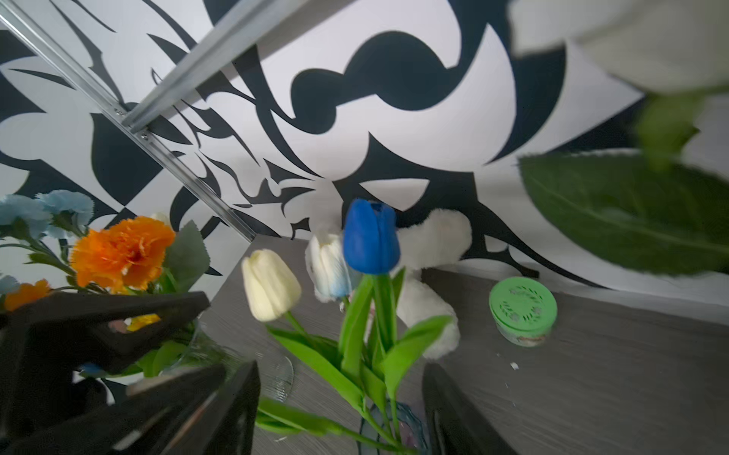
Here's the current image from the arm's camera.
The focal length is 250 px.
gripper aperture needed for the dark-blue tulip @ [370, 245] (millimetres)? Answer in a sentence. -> Measured across, the dark-blue tulip @ [370, 245] comes to 32 millimetres.
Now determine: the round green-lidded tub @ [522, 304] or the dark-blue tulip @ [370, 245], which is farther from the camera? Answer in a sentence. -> Comparing how far the round green-lidded tub @ [522, 304] and the dark-blue tulip @ [370, 245] are from the camera, the farther is the round green-lidded tub.
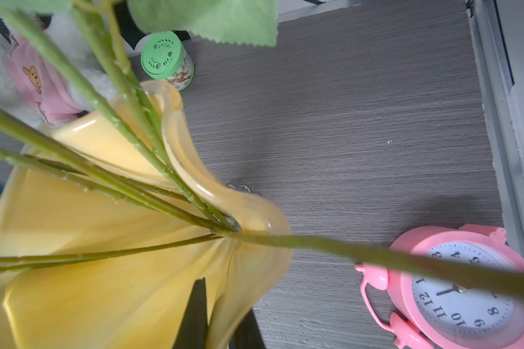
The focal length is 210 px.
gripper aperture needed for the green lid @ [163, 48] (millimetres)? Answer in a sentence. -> Measured across, the green lid @ [163, 48] comes to 67 millimetres.
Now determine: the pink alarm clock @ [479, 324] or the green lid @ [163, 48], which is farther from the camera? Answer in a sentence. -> Comparing how far the pink alarm clock @ [479, 324] and the green lid @ [163, 48] are from the camera, the farther is the green lid.
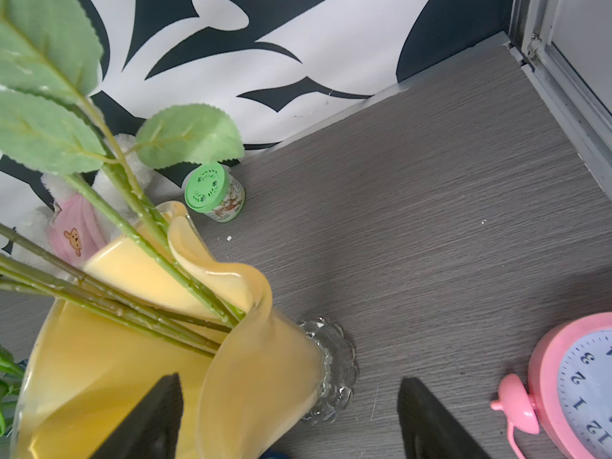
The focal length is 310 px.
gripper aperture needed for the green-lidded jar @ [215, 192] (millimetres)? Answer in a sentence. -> Measured across, the green-lidded jar @ [215, 192] comes to 84 millimetres.
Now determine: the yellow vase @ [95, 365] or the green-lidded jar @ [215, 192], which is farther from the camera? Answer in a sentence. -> Comparing how far the yellow vase @ [95, 365] and the green-lidded jar @ [215, 192] are from the camera, the farther is the green-lidded jar.
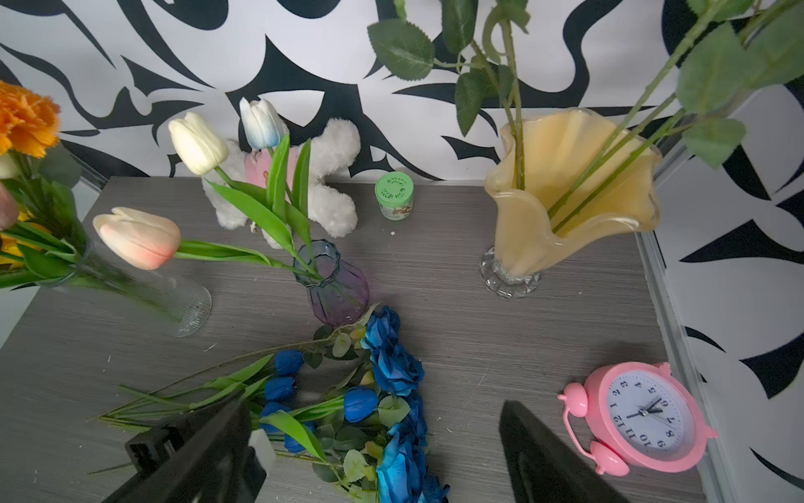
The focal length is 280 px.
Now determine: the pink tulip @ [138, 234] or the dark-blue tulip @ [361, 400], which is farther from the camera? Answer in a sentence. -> Comparing how far the pink tulip @ [138, 234] and the dark-blue tulip @ [361, 400] are from the camera, the farther is the dark-blue tulip.
